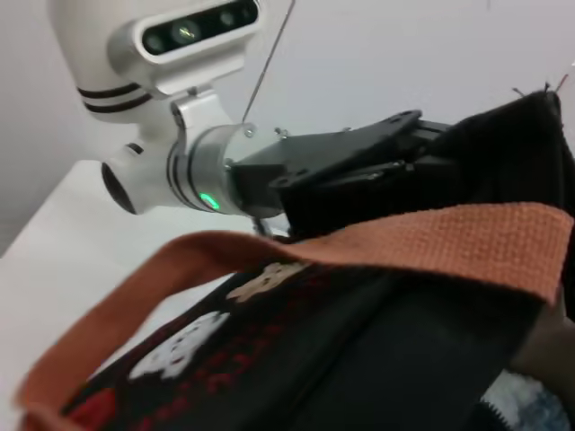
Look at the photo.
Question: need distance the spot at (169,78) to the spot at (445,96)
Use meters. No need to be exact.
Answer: 0.55

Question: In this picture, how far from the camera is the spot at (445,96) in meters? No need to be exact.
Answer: 0.78

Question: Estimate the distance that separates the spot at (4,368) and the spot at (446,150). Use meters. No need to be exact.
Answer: 0.38

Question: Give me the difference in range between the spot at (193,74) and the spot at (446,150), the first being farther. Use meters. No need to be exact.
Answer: 0.14

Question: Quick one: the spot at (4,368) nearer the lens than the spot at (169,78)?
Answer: no

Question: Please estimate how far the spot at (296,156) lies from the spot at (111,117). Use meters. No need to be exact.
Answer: 0.19

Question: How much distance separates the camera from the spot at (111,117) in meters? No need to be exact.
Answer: 0.38

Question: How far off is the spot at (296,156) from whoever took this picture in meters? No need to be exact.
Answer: 0.25

